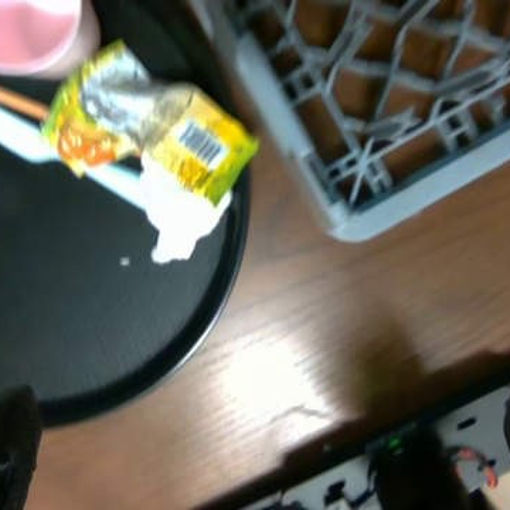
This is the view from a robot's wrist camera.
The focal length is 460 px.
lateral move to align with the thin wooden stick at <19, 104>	left 17.8 centimeters
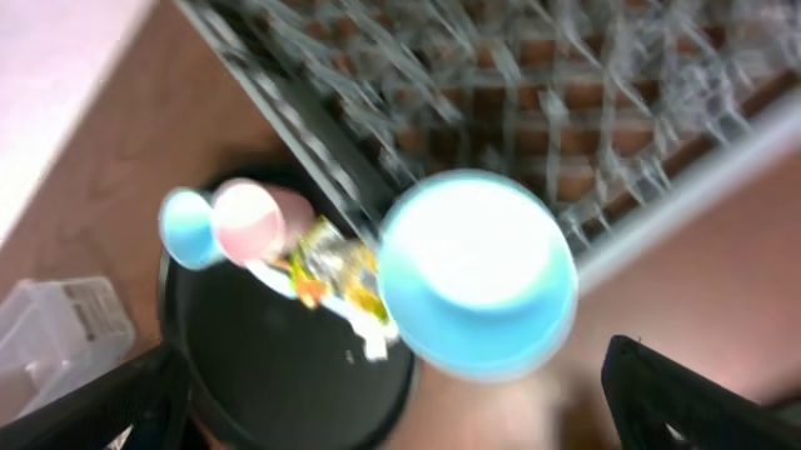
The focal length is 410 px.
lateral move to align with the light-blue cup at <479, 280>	right 5.8 centimeters
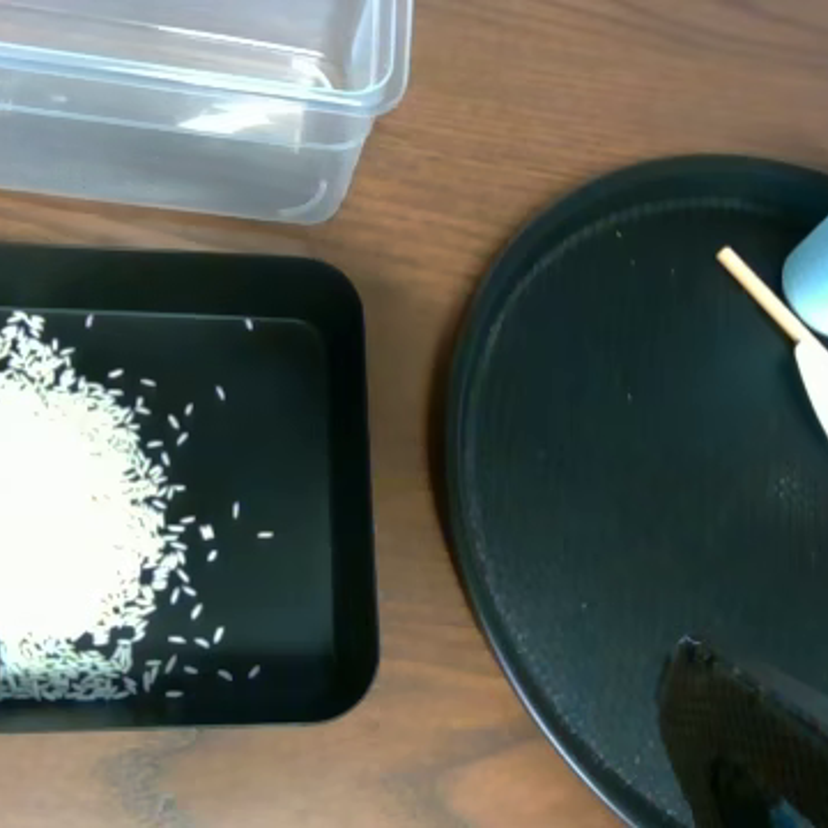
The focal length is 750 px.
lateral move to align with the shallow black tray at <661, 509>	right 16.2 centimeters
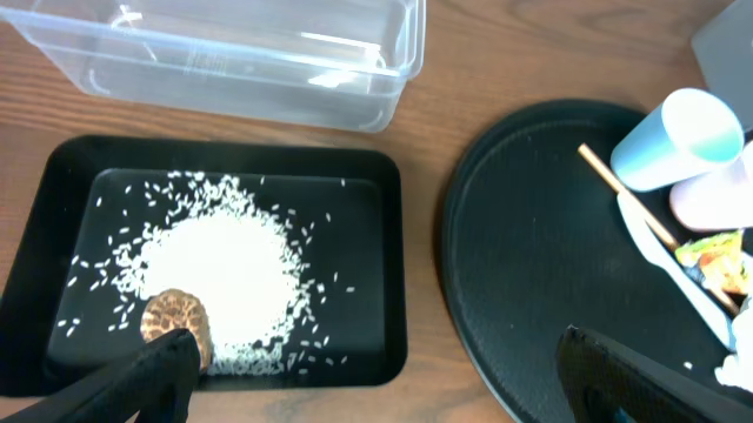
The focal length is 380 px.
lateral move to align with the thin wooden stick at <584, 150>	right 21.6 centimeters
